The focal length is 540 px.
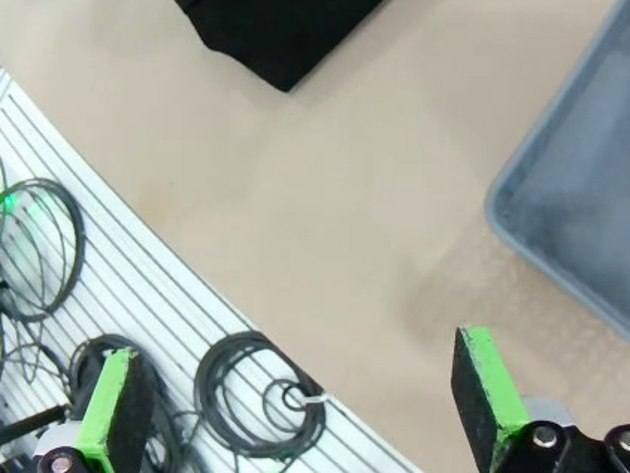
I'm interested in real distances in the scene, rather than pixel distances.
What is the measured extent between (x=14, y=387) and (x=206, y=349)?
1.438ft

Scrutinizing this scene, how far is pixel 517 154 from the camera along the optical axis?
1.056 ft

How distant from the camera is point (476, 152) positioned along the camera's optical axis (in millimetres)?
453

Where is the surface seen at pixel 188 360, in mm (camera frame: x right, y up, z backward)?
(-174, -172, -725)

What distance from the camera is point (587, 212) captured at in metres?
0.418

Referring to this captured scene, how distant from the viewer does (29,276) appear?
0.831 metres

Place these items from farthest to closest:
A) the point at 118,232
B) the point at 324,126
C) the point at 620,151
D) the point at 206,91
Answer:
the point at 118,232
the point at 206,91
the point at 324,126
the point at 620,151

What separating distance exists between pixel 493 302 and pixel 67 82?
0.549 m

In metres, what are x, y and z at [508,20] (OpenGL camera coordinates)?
(0.173, 0.192, -0.439)

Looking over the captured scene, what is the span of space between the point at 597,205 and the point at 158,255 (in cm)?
56.0

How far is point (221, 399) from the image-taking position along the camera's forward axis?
0.706 metres

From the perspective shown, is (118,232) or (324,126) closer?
(324,126)

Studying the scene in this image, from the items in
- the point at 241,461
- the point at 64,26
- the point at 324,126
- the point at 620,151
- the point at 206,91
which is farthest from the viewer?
the point at 241,461

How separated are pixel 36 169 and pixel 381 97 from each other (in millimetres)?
624

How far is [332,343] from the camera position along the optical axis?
1.642 ft

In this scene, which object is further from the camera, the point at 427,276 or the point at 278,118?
the point at 278,118

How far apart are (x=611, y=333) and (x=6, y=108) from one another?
3.186ft

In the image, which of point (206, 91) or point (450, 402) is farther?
point (206, 91)

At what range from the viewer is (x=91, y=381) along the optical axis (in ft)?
2.420

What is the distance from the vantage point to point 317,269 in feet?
1.656

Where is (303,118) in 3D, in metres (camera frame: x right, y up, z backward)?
(-0.011, 0.111, -0.506)

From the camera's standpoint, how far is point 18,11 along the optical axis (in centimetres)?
65.3

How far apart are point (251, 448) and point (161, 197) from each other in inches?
13.84
